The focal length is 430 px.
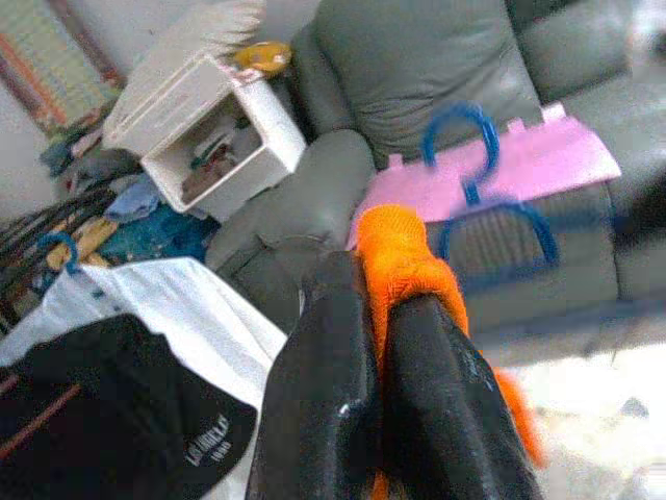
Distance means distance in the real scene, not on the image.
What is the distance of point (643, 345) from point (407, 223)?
108.0 centimetres

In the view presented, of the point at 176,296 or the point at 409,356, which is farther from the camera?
the point at 176,296

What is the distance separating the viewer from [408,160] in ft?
3.99

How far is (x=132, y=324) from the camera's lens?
0.66m

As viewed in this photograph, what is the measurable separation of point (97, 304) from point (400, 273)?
2.733 feet

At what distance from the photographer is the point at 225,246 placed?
111.0 cm

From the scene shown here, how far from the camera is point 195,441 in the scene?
73.3 centimetres

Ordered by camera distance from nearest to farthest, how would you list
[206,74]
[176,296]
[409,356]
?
[409,356]
[176,296]
[206,74]

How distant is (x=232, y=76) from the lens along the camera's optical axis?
1.11 m

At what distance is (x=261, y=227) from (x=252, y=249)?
0.06 m

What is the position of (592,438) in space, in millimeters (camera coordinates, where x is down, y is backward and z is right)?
(371, -828, 512)

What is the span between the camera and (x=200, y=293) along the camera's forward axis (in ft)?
2.76

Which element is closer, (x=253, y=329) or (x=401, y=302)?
(x=401, y=302)

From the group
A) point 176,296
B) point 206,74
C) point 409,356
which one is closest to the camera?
point 409,356

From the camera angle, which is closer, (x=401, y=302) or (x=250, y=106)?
(x=401, y=302)

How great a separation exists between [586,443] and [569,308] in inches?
12.09

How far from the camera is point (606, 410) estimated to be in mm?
854

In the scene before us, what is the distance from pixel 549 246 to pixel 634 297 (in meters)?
0.30

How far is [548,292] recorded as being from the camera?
95.8 centimetres

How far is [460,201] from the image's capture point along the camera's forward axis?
35.92 inches

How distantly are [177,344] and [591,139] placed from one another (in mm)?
931

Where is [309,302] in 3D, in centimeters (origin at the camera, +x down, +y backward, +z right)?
(0.9, -7.0, -0.4)

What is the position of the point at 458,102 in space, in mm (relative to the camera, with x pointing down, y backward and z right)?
(-438, -1235, 365)
